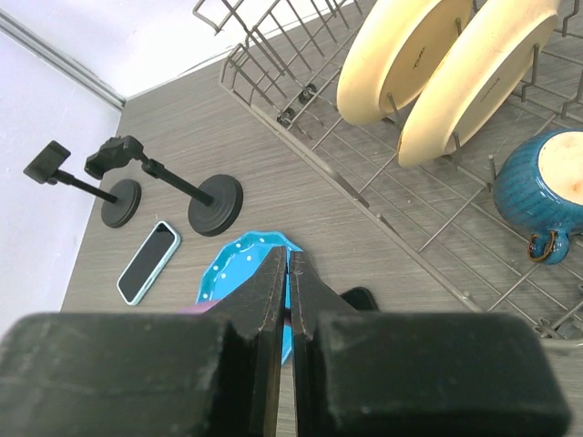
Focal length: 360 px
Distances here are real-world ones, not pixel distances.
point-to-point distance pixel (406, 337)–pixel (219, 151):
67 cm
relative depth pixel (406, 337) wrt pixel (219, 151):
-64 cm
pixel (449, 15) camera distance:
34 cm
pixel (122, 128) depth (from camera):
91 cm
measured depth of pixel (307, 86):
57 cm
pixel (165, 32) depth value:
79 cm
